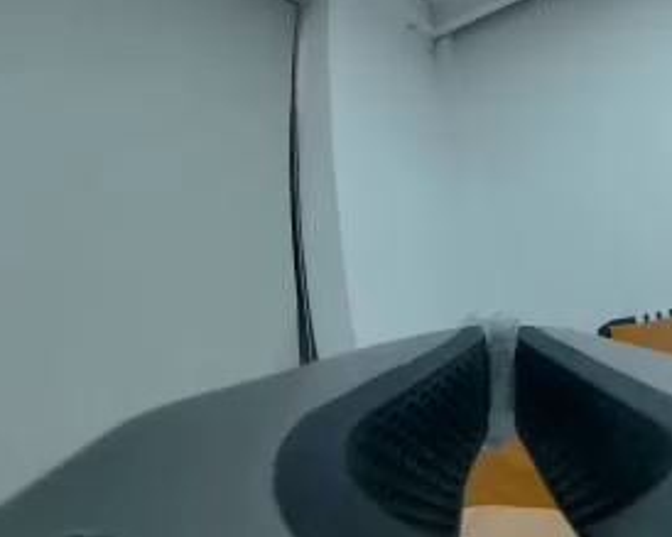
more distant of the point at (212, 67) / the point at (454, 241) = the point at (454, 241)
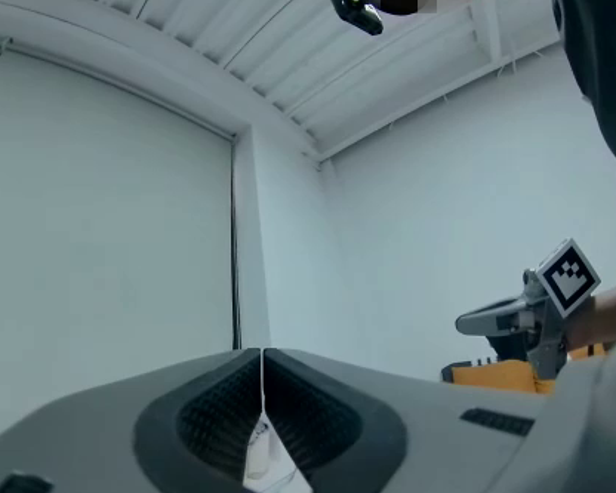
more distant of the point at (323, 230) / the point at (221, 277) = the point at (323, 230)
